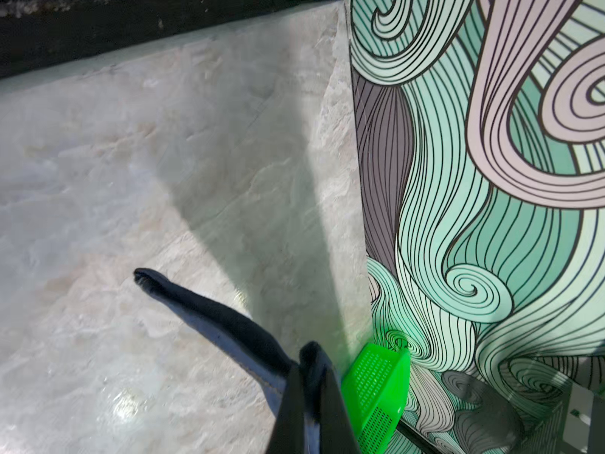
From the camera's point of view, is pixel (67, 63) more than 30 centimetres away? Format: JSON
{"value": false}
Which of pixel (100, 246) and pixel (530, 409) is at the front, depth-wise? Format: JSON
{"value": "pixel (100, 246)"}
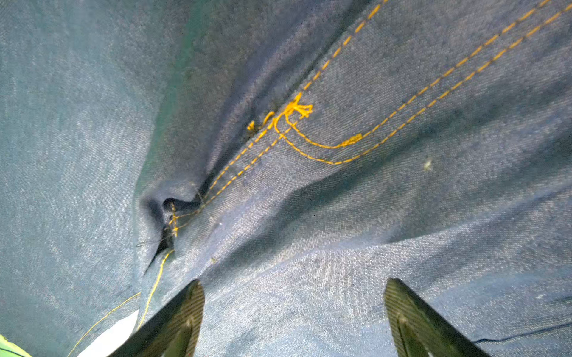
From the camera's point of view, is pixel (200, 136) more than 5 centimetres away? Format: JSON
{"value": true}
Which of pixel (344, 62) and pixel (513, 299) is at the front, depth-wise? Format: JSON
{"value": "pixel (344, 62)"}
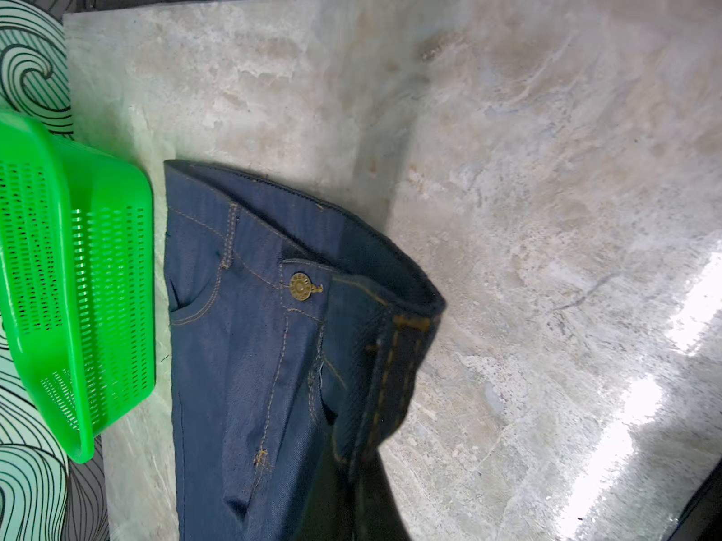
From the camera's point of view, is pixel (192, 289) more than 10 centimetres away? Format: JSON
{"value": true}
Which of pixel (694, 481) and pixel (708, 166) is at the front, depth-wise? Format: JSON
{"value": "pixel (708, 166)"}
